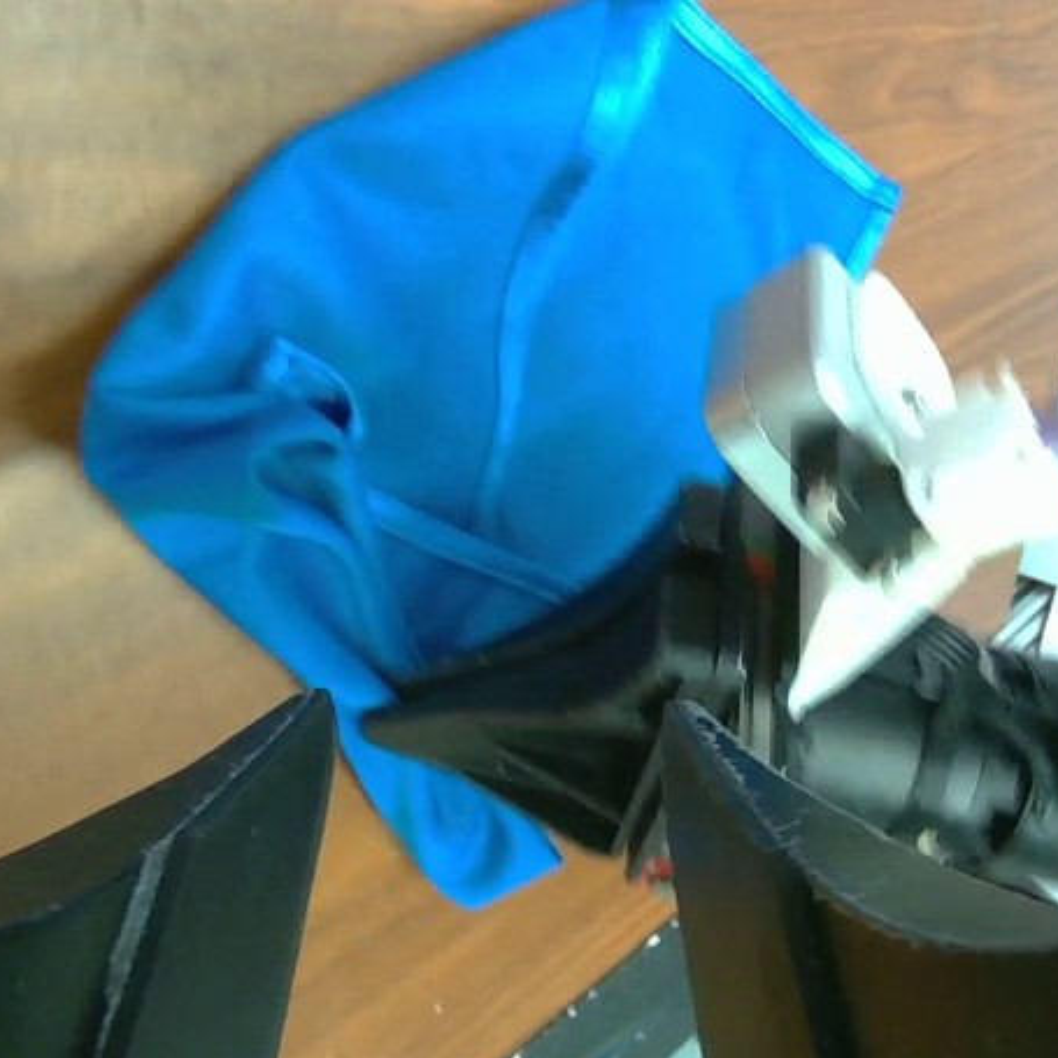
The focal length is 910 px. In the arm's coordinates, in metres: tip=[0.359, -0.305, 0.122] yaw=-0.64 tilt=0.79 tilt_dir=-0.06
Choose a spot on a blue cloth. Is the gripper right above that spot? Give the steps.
Blue cloth: pixel (398, 412)
Spot straight below the gripper: (245, 534)
Error right in the image ≈ 0.050 m
Error up in the image ≈ 0.018 m
Image right, in the arm's axes = (cos(yaw), sin(yaw)) = (cos(-0.64), sin(-0.64)) = (0.802, -0.597)
Image up, in the arm's axes = (-sin(yaw), cos(yaw)) = (0.597, 0.802)
Move = error right × image right + error up × image up = 0.050 × (0.802, -0.597) + 0.018 × (0.597, 0.802) = (0.051, -0.015) m
Goal = tip + move = (0.359, -0.305) + (0.051, -0.015) = (0.410, -0.320) m
Distance to move = √(0.051² + (-0.015)²) = 0.053 m
Lined up (within 0.02 m)? 0.053 ≥ 0.02, so no
